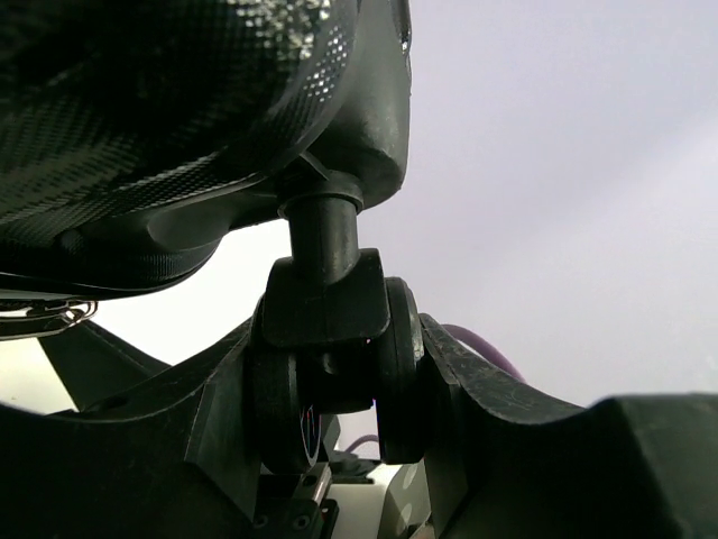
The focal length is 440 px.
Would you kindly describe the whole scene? Dark gripper fingers reach in from both lower sides towards black parts in the middle of the view. A black object with a shiny, mesh-like texture fills the upper left, with a metal zip pull or clasp below it. The background is mostly pale and plain, with a purplish cable and some mechanical parts partly visible behind.
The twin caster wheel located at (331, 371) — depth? 11.9cm
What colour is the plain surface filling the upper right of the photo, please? It is a pale greyish white.
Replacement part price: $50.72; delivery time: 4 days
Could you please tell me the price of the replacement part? It is $50.72.
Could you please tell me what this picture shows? It shows a close-up of a black twin caster wheel on a stem, held between two dark gripper fingers beneath a black object with a mesh-textured surface.
